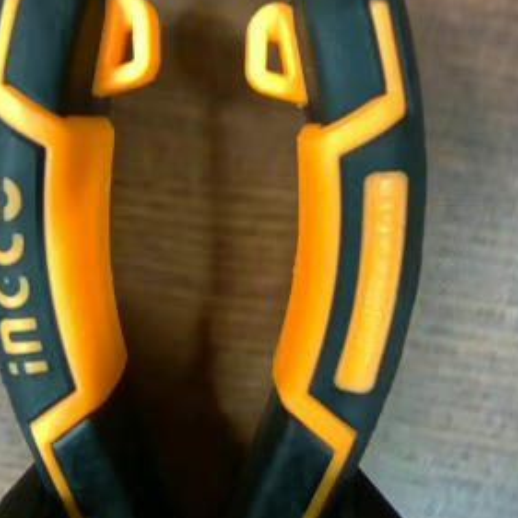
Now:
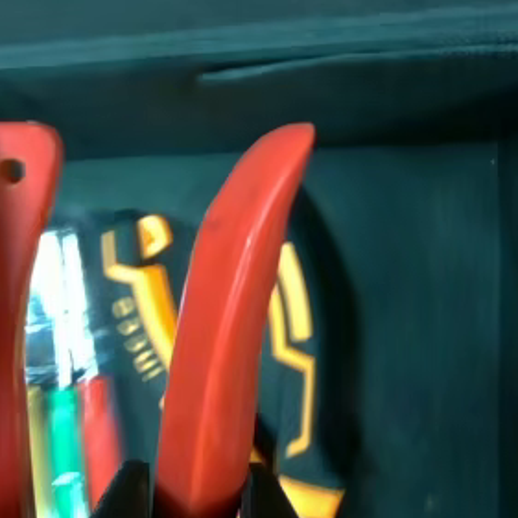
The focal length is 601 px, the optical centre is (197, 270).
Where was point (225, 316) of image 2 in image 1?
moved
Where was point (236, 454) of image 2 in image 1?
moved
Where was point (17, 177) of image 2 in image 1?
moved
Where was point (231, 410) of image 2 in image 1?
moved
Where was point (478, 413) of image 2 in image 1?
out of view
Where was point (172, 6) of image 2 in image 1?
out of view
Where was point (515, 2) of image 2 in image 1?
out of view
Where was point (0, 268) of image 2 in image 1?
moved
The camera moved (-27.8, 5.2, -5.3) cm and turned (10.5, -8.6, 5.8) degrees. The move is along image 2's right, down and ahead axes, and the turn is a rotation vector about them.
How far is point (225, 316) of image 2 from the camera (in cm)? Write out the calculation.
Same point in image 1: it moved, so can't triangulate
Depth ≈ 8.5 cm
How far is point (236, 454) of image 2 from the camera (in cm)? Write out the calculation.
Same point in image 1: it moved, so can't triangulate
Depth ≈ 8.3 cm
